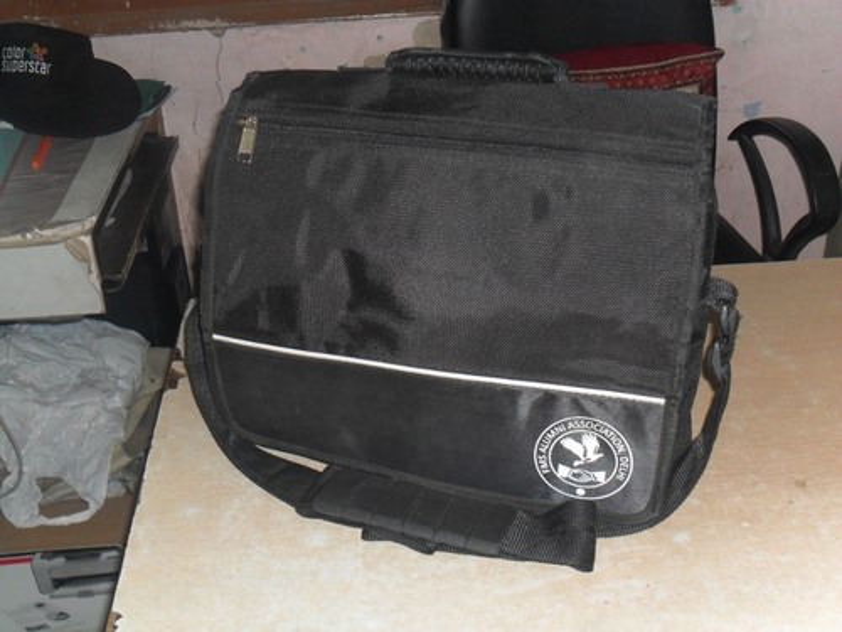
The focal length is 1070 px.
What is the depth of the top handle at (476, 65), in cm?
82.9
